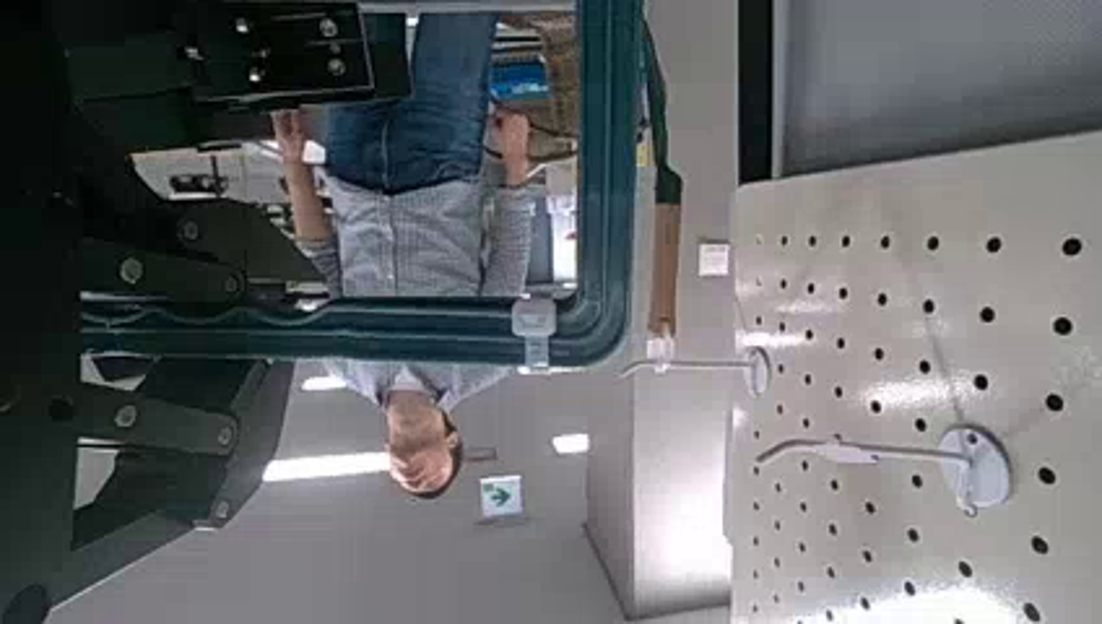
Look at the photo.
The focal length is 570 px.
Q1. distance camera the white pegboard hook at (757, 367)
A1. 40.7 centimeters

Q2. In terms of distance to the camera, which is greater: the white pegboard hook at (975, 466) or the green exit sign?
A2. the green exit sign

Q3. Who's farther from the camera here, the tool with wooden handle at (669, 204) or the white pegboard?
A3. the tool with wooden handle

